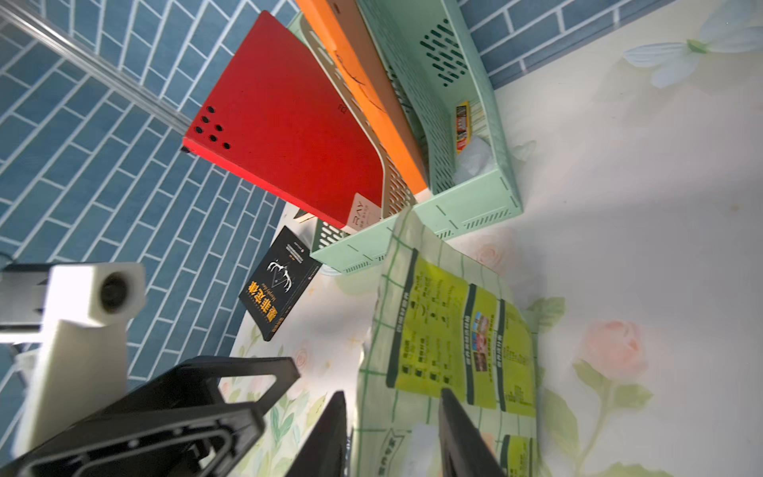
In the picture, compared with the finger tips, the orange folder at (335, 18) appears higher.
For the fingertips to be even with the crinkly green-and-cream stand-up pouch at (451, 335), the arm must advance 70 mm.
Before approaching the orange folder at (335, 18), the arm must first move 40 mm to the left and 142 mm up.
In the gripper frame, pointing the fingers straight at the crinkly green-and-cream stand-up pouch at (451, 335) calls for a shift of 42 mm to the right and 38 mm down.
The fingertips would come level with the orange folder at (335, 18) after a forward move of 192 mm.
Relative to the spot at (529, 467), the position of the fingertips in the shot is higher.
